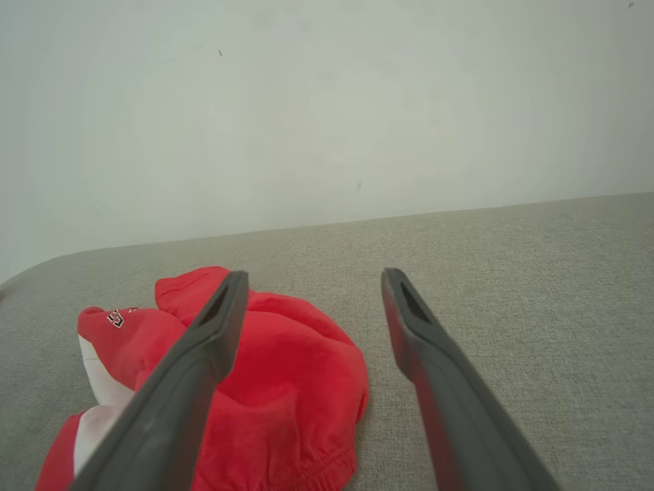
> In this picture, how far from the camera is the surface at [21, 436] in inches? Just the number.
8.9
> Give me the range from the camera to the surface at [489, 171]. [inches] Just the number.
20.4
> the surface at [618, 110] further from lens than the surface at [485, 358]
yes
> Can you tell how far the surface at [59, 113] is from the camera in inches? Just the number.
23.7
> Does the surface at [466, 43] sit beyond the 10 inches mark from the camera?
yes
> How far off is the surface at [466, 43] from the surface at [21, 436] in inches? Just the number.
24.2
